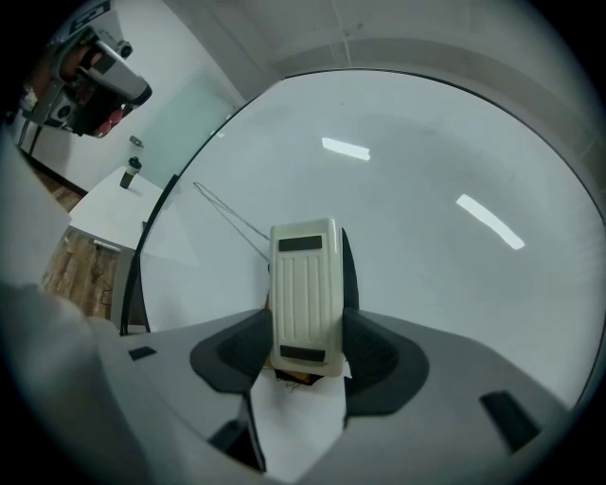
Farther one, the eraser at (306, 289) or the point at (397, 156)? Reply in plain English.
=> Looking at the eraser at (306, 289) and the point at (397, 156), the one further back is the point at (397, 156).
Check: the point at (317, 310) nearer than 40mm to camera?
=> No
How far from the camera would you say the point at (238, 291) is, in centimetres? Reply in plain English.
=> From the lens, the point at (238, 291) is about 14.2cm away.
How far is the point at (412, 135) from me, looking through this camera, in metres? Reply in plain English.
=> The point at (412, 135) is at a depth of 0.126m.
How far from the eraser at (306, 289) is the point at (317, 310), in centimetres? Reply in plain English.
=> A string stretched from the point at (317, 310) to the eraser at (306, 289) would measure 1.5cm.
